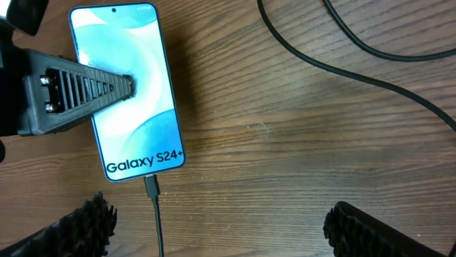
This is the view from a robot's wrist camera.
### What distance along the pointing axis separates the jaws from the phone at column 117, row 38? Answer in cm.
That'd be 14.8 cm.

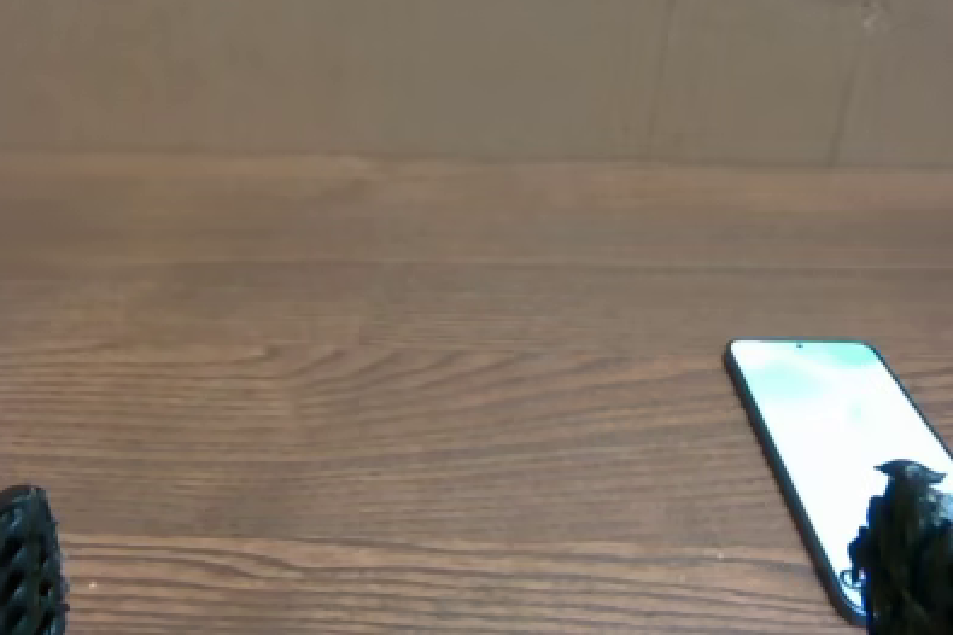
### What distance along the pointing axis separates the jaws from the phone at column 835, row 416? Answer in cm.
That'd be 21.4 cm.

